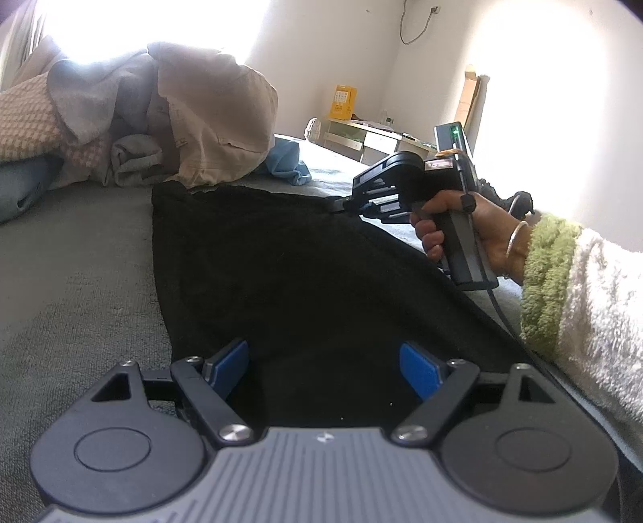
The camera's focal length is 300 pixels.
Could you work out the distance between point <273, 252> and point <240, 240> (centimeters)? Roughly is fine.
3
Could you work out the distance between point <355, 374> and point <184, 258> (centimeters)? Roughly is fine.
16
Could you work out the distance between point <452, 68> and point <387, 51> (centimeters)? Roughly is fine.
74
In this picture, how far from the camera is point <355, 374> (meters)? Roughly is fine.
0.16
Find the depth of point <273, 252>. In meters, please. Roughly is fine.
0.24
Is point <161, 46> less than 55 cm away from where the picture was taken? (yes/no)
Yes
